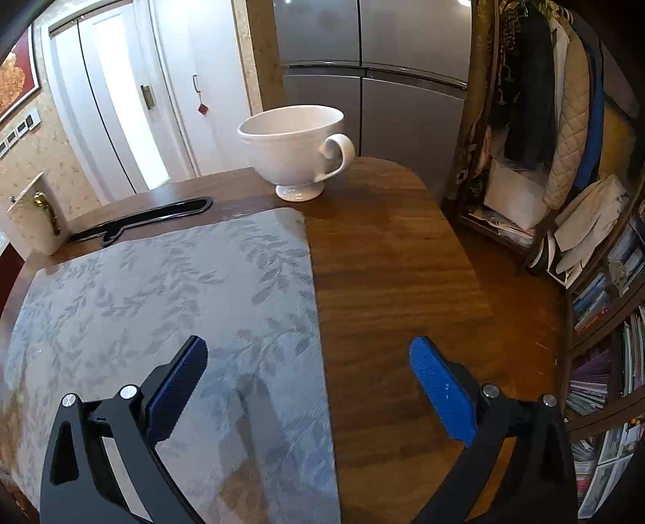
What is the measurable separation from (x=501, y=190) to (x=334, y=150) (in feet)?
3.782

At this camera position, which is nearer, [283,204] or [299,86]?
[283,204]

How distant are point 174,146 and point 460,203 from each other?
2.001m

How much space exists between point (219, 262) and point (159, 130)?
1967mm

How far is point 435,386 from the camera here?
82mm

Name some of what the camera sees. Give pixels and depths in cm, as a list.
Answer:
- white footed teacup [294, 149]: 15.8 cm

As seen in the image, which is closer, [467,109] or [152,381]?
[152,381]

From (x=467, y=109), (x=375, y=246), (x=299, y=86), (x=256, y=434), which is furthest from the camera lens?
(x=299, y=86)

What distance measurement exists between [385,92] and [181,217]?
2.541 feet

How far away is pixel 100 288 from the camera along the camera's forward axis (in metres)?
0.172

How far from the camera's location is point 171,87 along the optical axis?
114.3 centimetres

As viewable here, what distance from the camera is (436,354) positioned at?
3.45 inches

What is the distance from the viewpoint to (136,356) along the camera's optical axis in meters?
0.132

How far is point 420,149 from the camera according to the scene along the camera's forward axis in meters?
0.743

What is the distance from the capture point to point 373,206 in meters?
0.205

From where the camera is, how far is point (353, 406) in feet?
0.366

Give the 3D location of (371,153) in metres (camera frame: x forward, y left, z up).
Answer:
(0.856, -0.229, 0.456)

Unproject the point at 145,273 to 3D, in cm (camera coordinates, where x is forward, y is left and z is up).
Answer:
(17.8, 14.2, -0.1)
